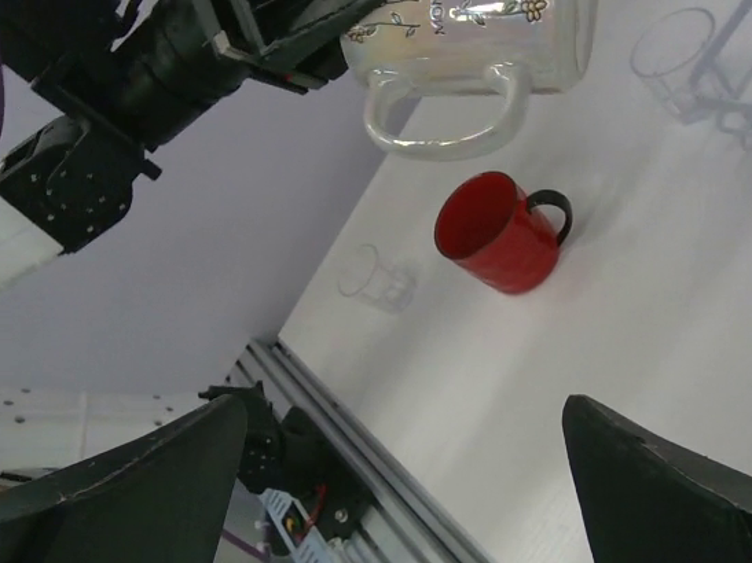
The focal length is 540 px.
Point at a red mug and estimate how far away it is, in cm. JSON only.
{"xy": [509, 243], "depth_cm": 45.5}
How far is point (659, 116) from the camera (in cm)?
48.6
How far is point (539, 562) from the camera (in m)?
0.40
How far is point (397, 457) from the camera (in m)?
0.54
